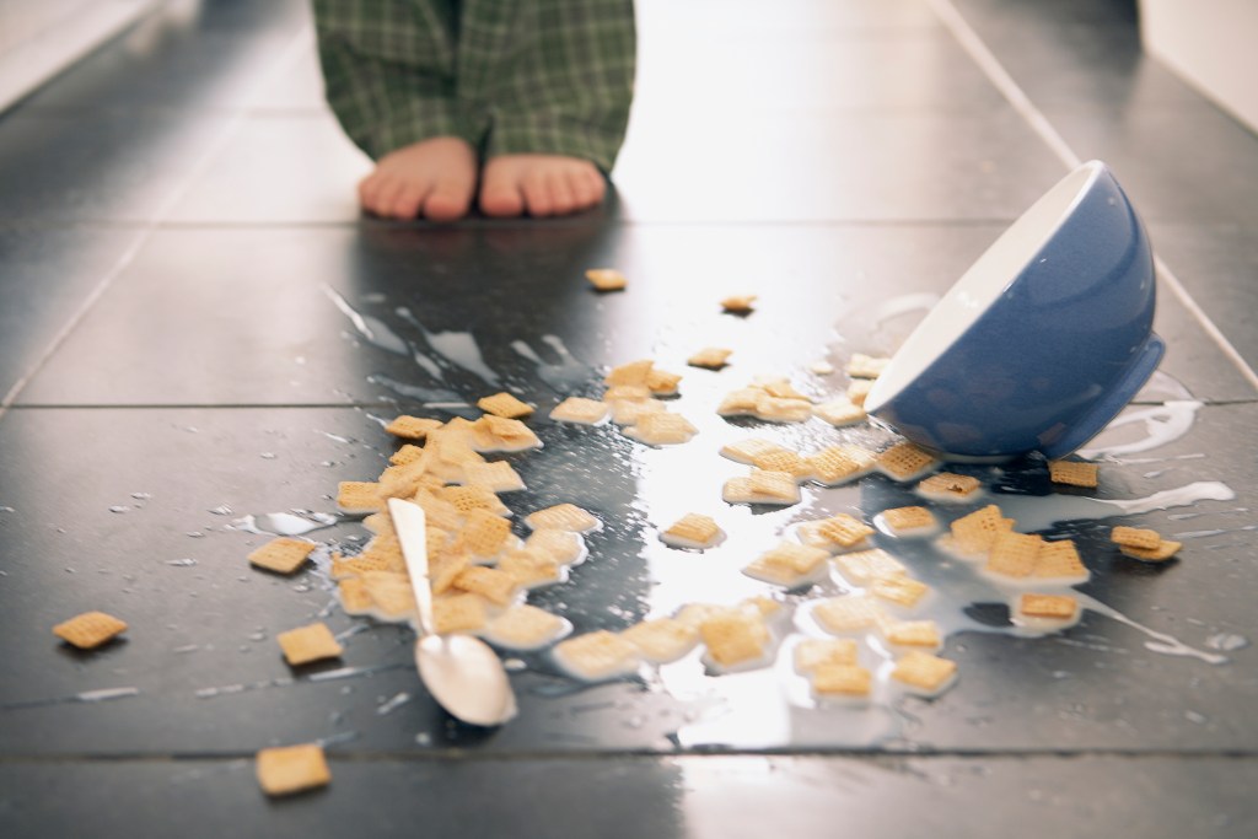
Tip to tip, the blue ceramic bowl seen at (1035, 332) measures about 0.131 meters.
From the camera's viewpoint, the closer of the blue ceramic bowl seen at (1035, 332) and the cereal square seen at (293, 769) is the cereal square.
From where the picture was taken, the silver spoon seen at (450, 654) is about 0.814 meters away.
